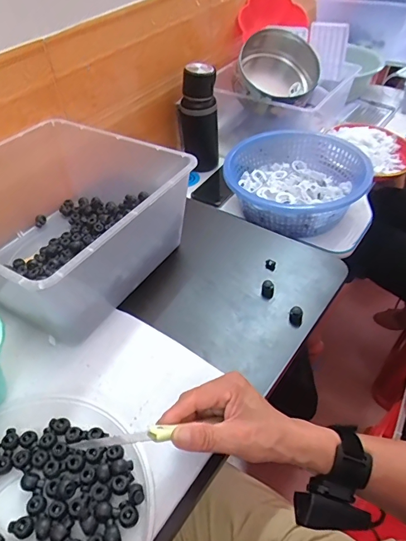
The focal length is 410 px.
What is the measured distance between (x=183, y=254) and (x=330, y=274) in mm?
226

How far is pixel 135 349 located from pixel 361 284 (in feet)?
3.628

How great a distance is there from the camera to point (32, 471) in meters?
0.406

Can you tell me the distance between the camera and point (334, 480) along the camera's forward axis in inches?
15.78

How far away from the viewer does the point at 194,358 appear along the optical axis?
0.495 metres

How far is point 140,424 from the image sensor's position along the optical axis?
0.441 m

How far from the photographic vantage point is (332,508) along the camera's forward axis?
1.293ft

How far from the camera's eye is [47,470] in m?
0.405

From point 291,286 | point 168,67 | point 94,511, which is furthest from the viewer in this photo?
point 168,67

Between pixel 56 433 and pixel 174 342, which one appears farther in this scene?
pixel 174 342

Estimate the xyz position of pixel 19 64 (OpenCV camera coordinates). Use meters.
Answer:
(-0.270, -0.302, 0.601)

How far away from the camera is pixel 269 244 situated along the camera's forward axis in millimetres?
638

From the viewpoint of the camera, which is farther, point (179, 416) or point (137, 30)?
point (137, 30)

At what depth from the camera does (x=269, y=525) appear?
1.647 feet

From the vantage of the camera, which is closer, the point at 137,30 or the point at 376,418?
the point at 137,30

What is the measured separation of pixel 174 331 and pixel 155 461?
16.4 centimetres

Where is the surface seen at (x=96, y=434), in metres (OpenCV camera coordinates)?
(-0.111, 0.171, 0.427)

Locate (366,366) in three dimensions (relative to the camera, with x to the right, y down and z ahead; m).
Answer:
(0.598, 0.351, 1.504)

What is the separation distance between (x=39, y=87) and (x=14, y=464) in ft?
1.778

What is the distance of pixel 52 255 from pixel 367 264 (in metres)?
0.755

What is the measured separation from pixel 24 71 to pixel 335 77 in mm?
843

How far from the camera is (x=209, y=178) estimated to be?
996mm

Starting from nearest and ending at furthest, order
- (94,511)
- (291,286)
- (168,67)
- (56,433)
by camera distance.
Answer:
(94,511)
(56,433)
(291,286)
(168,67)
